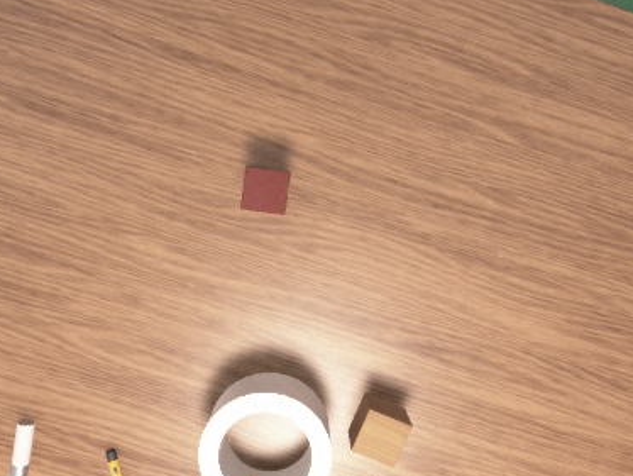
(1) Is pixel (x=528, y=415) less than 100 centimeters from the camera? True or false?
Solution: true
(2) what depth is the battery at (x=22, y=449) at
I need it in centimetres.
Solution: 47.3 centimeters
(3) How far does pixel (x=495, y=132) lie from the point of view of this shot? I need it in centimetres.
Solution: 46.6 centimeters
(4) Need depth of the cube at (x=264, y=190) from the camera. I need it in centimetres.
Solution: 43.4 centimeters
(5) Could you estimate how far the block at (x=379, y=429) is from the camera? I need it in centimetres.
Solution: 44.9 centimeters
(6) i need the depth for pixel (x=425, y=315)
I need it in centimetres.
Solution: 48.0 centimeters
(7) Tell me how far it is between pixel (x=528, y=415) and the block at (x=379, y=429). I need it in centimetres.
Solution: 14.4 centimeters
